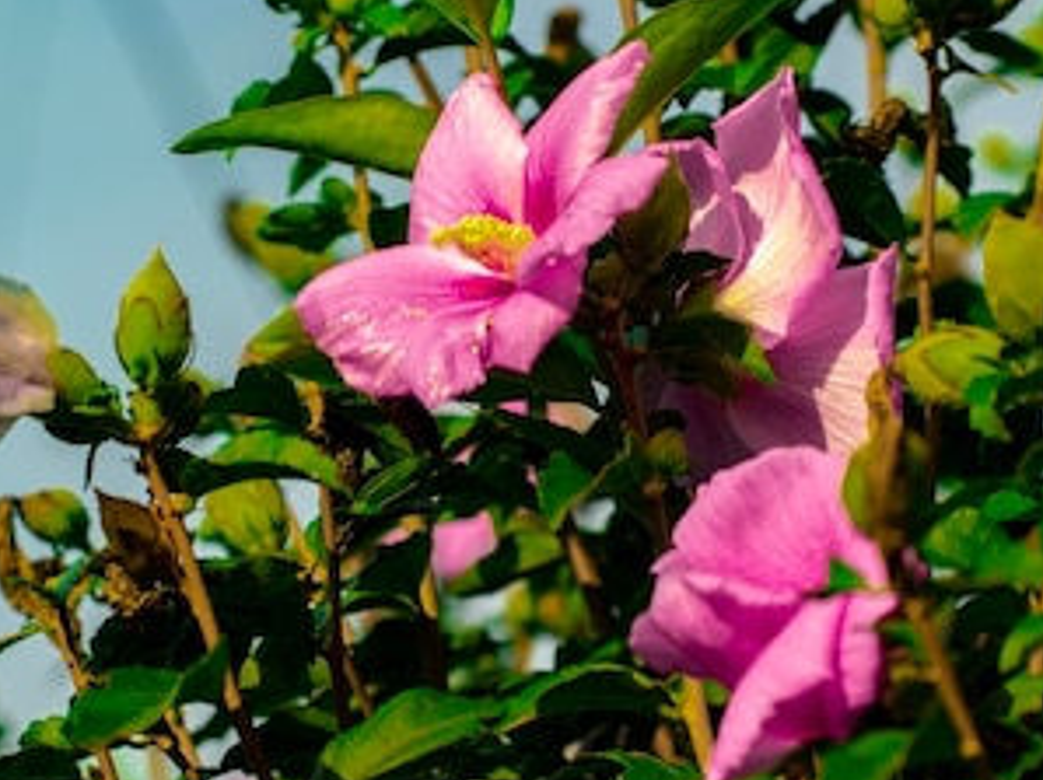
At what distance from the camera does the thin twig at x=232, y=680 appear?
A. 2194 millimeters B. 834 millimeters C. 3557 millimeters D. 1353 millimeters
B. 834 millimeters
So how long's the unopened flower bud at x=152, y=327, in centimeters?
2.9 centimeters.
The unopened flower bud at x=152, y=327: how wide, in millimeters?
17 millimeters.
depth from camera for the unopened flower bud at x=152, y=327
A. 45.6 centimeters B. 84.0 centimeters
B. 84.0 centimeters
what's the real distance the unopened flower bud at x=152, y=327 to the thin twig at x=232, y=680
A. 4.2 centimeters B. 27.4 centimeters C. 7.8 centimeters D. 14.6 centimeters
C. 7.8 centimeters
